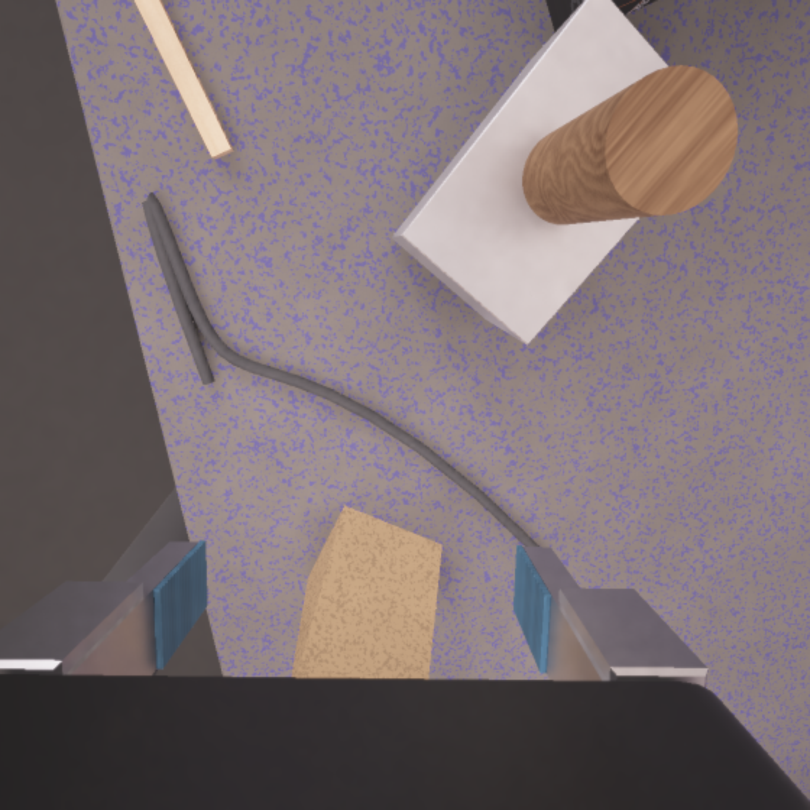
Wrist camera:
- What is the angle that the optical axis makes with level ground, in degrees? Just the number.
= 73
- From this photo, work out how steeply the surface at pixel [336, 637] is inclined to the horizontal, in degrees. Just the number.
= 63
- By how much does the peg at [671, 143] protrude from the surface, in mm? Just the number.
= 68
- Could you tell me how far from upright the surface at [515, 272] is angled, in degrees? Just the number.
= 90
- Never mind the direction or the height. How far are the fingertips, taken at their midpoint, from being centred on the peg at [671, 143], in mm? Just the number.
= 144
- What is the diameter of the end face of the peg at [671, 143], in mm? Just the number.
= 32
